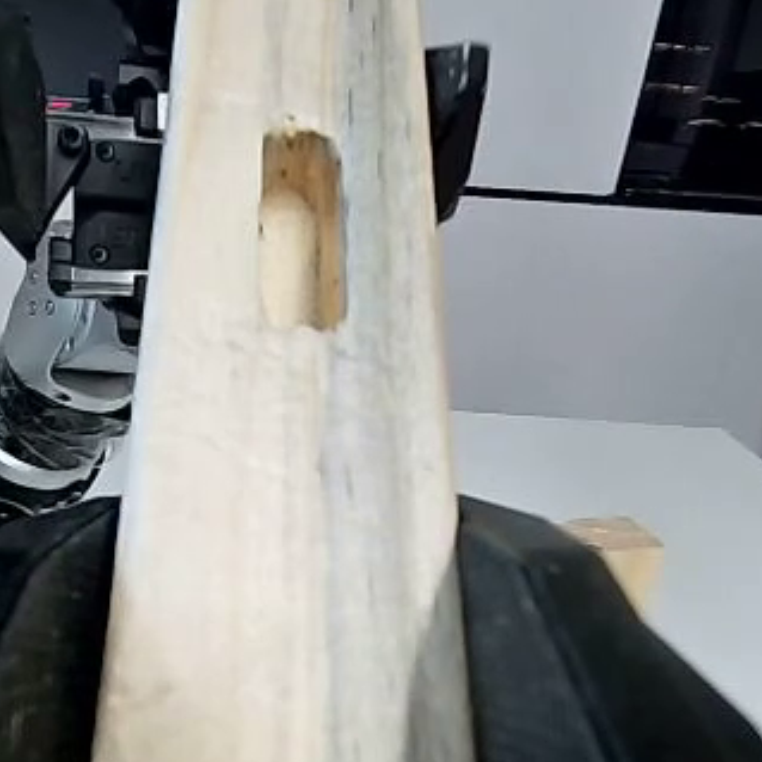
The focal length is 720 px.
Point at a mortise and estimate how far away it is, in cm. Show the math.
Position in the image: (302, 252)
Edges: (260, 232), (339, 228)
Size in pixels = √((339 - 260)² + (232 - 228)²) = 79 px
Real size ≈ 1.1 cm
Depth = focal length × real size / size in pixels = 720 × 1.1 / 79 = 10.0 cm
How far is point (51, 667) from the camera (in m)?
0.071
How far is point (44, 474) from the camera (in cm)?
34.2
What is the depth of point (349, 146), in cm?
10.2
